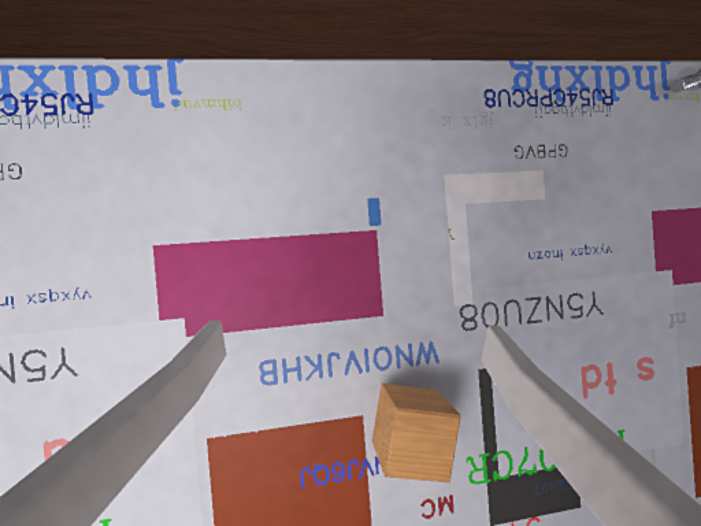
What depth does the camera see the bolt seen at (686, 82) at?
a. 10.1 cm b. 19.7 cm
b. 19.7 cm
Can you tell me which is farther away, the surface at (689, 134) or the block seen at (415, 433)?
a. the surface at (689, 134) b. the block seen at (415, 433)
a. the surface at (689, 134)
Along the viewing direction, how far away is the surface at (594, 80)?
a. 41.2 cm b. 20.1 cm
b. 20.1 cm
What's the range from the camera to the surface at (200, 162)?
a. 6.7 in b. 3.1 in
a. 6.7 in
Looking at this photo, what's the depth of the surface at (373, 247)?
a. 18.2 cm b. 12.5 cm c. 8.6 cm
a. 18.2 cm
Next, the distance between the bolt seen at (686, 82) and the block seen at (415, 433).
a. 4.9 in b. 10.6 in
b. 10.6 in
